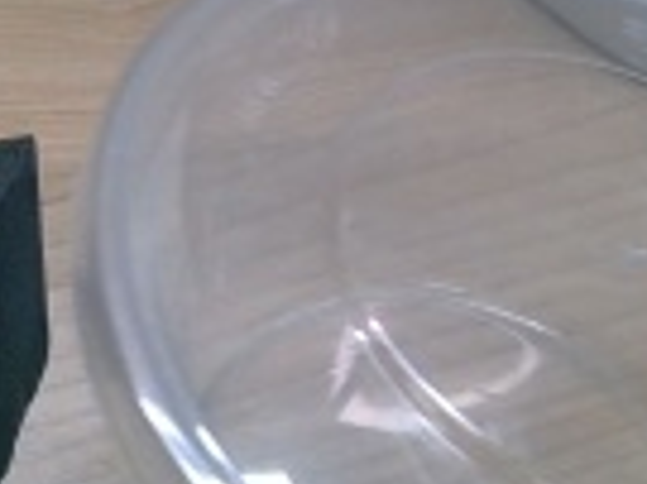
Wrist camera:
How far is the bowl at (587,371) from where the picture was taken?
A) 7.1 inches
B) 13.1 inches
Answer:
A)
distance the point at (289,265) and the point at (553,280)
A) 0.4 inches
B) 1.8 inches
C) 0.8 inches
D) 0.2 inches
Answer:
B)
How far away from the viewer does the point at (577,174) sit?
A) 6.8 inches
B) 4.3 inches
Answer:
A)
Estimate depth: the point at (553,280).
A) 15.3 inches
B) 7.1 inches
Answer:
B)
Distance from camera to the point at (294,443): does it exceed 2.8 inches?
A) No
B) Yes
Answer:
B)
